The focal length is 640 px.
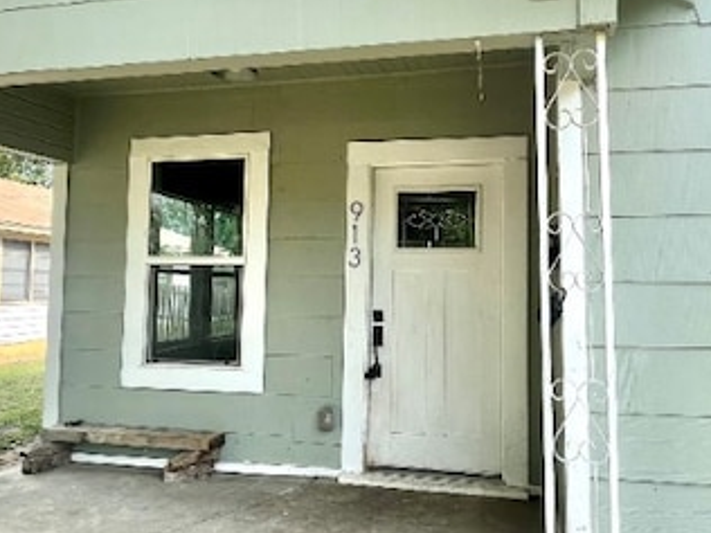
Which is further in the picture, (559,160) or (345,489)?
(345,489)

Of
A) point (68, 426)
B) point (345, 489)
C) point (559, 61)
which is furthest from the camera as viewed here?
point (68, 426)

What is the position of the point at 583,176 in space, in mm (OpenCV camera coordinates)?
(816, -322, 2215)

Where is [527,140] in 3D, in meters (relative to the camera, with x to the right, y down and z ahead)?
(1.01, -0.73, 3.64)

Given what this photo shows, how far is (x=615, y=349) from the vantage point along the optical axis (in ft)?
7.60

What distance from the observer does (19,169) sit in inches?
953

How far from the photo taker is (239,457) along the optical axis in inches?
162

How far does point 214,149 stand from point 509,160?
6.29ft

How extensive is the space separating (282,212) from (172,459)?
164cm

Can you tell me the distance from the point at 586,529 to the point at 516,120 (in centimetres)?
232

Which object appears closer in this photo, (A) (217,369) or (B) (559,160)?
(B) (559,160)

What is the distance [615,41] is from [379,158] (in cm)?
178

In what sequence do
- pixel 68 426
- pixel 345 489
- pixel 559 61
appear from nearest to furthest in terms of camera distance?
pixel 559 61 → pixel 345 489 → pixel 68 426

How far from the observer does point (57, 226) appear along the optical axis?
4.61m

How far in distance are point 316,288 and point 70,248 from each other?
1.78 metres

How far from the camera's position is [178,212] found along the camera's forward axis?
445cm

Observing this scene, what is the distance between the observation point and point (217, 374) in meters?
4.21

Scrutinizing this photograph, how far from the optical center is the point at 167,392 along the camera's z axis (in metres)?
4.32

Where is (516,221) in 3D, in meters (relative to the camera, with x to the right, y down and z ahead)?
(0.94, -0.26, 3.63)

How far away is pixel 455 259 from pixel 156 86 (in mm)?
2291

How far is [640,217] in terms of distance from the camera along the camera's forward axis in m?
2.31

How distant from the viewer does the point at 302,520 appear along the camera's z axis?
3.23 m
